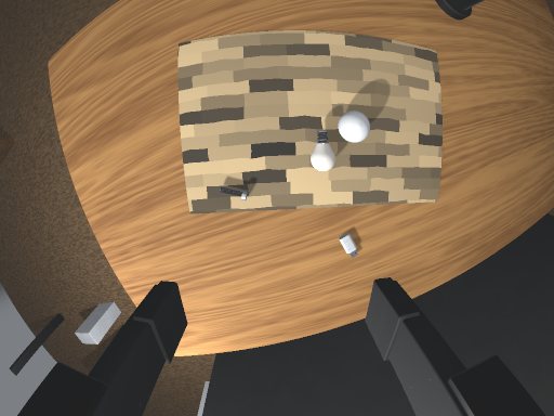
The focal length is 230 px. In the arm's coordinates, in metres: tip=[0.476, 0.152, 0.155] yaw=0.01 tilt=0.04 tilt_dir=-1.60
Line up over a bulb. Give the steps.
Bulb: pixel (322, 153)
Going straight down, the gripper lands at: (274, 188)
Error right in the picture: about 0.062 m
Error up in the picture: about 0.052 m
Picture right, in the arm's axes = (cos(yaw), sin(yaw)) = (cos(0.01), sin(0.01)) = (1.000, 0.010)
Picture up, in the arm's axes = (-sin(yaw), cos(yaw)) = (-0.010, 1.000)
Move = error right * picture right + error up * picture up = 0.062 * (1.000, 0.010) + 0.052 * (-0.010, 1.000) = (0.061, 0.053) m
Goal = tip + move = (0.476, 0.152) + (0.061, 0.053) = (0.537, 0.205) m
Distance to move = sqrt(0.061^2 + 0.053^2) = 0.081 m
Lined up before the move (within 0.02 m)? 0.081 >= 0.02, so no
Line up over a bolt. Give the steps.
Bolt: pixel (235, 192)
Going straight down, the gripper lands at: (274, 188)
Error right in the picture: about -0.054 m
Error up in the picture: about -0.002 m
Picture right, in the arm's axes = (cos(yaw), sin(yaw)) = (cos(0.01), sin(0.01)) = (1.000, 0.010)
Picture up, in the arm's axes = (-sin(yaw), cos(yaw)) = (-0.010, 1.000)
Move = error right * picture right + error up * picture up = -0.054 * (1.000, 0.010) + (-0.002) * (-0.010, 1.000) = (-0.054, -0.003) m
Goal = tip + move = (0.476, 0.152) + (-0.054, -0.003) = (0.422, 0.149) m
Distance to move = sqrt((-0.054)^2 + (-0.003)^2) = 0.054 m
Lined up before the move (within 0.02 m)? 0.054 >= 0.02, so no
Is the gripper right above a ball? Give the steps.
Ball: pixel (354, 126)
Going straight down, the gripper lands at: (274, 188)
Error right in the picture: about 0.098 m
Error up in the picture: about 0.088 m
Picture right, in the arm's axes = (cos(yaw), sin(yaw)) = (cos(0.01), sin(0.01)) = (1.000, 0.010)
Picture up, in the arm's axes = (-sin(yaw), cos(yaw)) = (-0.010, 1.000)
Move = error right * picture right + error up * picture up = 0.098 * (1.000, 0.010) + 0.088 * (-0.010, 1.000) = (0.097, 0.089) m
Goal = tip + move = (0.476, 0.152) + (0.097, 0.089) = (0.573, 0.241) m
Distance to move = sqrt(0.097^2 + 0.089^2) = 0.132 m
Lined up (within 0.02 m)? 0.132 >= 0.02, so no
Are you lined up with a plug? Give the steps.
Plug: pixel (348, 245)
Going straight down, the gripper lands at: (274, 188)
Error right in the picture: about 0.114 m
Error up in the picture: about -0.087 m
Picture right, in the arm's axes = (cos(yaw), sin(yaw)) = (cos(0.01), sin(0.01)) = (1.000, 0.010)
Picture up, in the arm's axes = (-sin(yaw), cos(yaw)) = (-0.010, 1.000)
Move = error right * picture right + error up * picture up = 0.114 * (1.000, 0.010) + (-0.087) * (-0.010, 1.000) = (0.115, -0.086) m
Goal = tip + move = (0.476, 0.152) + (0.115, -0.086) = (0.591, 0.066) m
Distance to move = sqrt(0.115^2 + (-0.086)^2) = 0.144 m
Lined up (within 0.02 m)? 0.144 >= 0.02, so no
